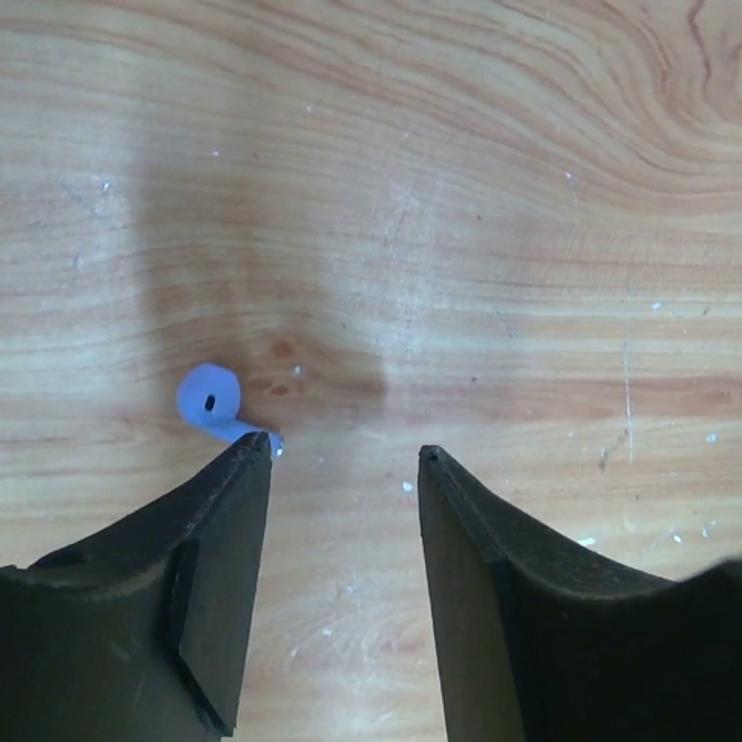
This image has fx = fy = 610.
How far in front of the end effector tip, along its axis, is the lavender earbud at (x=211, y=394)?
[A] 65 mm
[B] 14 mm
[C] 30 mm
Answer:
B
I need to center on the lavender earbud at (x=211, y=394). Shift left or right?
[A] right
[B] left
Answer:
B
